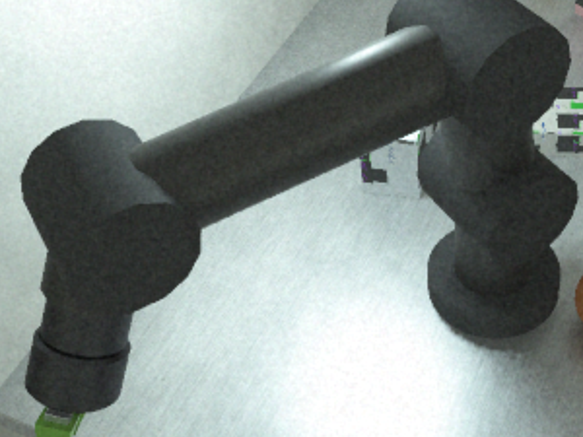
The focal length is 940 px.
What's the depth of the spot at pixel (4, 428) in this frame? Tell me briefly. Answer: The camera sees the spot at pixel (4, 428) at a depth of 105.1 centimetres.
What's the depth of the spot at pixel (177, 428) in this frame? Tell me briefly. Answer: The camera sees the spot at pixel (177, 428) at a depth of 96.0 centimetres.
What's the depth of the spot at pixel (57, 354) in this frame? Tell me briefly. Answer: The camera sees the spot at pixel (57, 354) at a depth of 76.7 centimetres.
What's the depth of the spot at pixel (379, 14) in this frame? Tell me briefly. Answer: The camera sees the spot at pixel (379, 14) at a depth of 141.3 centimetres.
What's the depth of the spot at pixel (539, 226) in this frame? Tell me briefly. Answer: The camera sees the spot at pixel (539, 226) at a depth of 88.6 centimetres.
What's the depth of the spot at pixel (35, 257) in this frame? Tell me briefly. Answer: The camera sees the spot at pixel (35, 257) at a depth of 101.7 centimetres.
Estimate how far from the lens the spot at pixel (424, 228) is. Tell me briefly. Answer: Seen from the camera, the spot at pixel (424, 228) lies at a depth of 110.0 centimetres.
